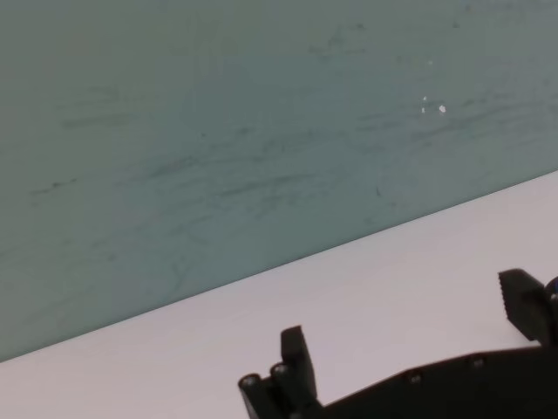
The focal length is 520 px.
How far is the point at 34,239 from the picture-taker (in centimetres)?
53.7

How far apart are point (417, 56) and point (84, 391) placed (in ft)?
1.662

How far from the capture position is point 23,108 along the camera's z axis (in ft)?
1.674

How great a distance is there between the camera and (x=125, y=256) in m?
0.568

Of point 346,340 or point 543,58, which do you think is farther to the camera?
point 543,58

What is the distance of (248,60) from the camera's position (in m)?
0.568

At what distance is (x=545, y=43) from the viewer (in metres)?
0.683

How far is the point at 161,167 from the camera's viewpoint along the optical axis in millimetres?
561

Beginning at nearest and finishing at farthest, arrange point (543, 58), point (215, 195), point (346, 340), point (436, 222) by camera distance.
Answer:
point (346, 340) < point (215, 195) < point (436, 222) < point (543, 58)

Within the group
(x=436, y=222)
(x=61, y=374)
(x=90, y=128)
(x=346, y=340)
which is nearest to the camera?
(x=346, y=340)

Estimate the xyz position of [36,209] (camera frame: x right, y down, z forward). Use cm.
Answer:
(-25.0, -1.0, 53.2)

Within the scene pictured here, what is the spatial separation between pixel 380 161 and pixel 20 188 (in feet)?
1.306

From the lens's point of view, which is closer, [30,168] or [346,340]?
[346,340]

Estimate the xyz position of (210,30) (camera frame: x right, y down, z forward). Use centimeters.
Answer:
(-7.8, -19.7, 54.9)

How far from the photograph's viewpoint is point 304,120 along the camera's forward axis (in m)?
0.600

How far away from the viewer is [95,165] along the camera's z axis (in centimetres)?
54.1

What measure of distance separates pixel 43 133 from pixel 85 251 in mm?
127

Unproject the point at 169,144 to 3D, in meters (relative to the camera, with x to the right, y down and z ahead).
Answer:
(-0.123, -0.080, 0.559)

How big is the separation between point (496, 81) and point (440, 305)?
1.192 feet

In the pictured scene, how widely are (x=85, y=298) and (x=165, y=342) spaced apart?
12.1 cm

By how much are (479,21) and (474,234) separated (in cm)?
26.9

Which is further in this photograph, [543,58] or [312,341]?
[543,58]

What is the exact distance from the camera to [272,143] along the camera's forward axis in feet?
1.947
